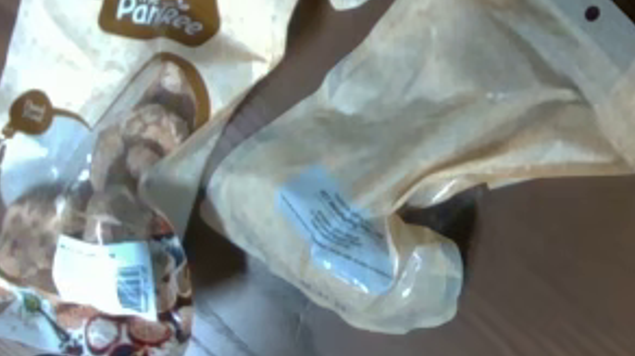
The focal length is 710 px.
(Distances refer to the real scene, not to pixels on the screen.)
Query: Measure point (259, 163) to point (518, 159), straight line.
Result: The estimated distance from point (518, 159) to point (259, 163) is 0.126 m.
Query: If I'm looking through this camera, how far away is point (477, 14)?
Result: Point (477, 14) has a depth from the camera of 0.342 m.
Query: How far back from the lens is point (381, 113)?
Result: From the viewpoint of this photo, point (381, 113) is 0.350 m away.
